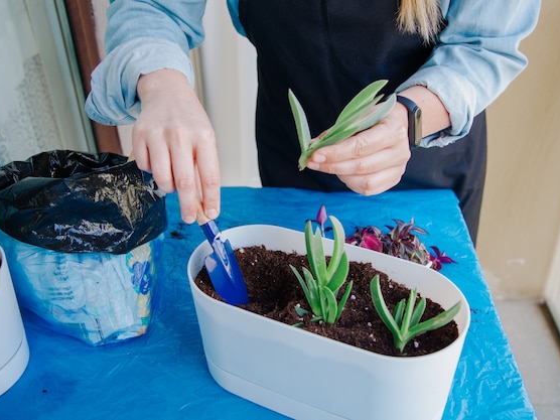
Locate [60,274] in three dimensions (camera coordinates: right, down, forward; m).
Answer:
(-0.26, 0.08, 0.62)

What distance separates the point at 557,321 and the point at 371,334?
4.42 feet

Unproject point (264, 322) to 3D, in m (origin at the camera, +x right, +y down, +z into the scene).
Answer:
(-0.02, 0.11, 0.52)

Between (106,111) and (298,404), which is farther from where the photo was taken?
(106,111)

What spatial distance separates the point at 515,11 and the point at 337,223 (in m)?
0.43

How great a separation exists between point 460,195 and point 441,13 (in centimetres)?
39

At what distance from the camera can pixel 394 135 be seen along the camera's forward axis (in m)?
0.62

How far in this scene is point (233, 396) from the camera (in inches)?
24.4

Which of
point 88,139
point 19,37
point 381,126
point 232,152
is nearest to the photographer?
point 381,126

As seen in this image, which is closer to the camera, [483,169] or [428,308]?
[428,308]

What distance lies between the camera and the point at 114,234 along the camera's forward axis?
0.61 metres

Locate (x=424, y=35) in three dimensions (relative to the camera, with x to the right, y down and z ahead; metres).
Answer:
(0.22, -0.27, 0.79)

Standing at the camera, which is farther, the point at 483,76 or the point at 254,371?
the point at 483,76

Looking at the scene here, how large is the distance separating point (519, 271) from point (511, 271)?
0.08 feet

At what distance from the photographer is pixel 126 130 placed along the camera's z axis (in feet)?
4.56

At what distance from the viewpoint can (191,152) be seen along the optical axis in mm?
560

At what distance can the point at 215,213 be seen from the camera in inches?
23.0

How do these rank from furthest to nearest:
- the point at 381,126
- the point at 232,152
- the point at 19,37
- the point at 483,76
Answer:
1. the point at 232,152
2. the point at 19,37
3. the point at 483,76
4. the point at 381,126

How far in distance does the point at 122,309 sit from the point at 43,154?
0.25 m

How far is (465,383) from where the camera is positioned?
2.05 feet

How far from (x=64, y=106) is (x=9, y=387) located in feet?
2.48

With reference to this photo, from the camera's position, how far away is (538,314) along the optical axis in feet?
5.54

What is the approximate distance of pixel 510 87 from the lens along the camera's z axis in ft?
4.59
